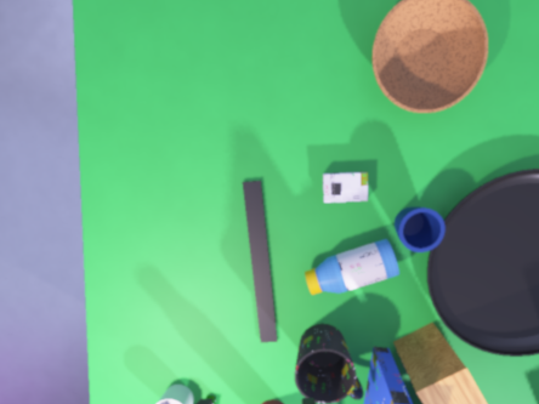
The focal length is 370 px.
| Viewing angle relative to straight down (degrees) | 9 |
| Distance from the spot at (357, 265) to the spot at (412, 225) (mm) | 90 |
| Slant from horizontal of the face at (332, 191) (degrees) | 0 |
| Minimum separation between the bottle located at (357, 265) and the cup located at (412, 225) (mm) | 12 |
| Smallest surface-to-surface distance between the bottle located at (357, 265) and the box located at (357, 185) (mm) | 50 |
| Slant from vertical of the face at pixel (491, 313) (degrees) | 90 |
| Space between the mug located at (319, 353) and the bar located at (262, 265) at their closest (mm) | 30 |
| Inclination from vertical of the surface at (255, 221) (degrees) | 90 |
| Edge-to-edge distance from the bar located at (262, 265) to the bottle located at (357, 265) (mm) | 46 |
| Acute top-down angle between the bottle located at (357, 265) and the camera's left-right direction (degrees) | 20 |
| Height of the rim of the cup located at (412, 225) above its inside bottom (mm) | 44 |
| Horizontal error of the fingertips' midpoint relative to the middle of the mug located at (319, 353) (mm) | 182 |
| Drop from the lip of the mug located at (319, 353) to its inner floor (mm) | 65 |
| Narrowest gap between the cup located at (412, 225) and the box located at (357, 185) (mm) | 40 |
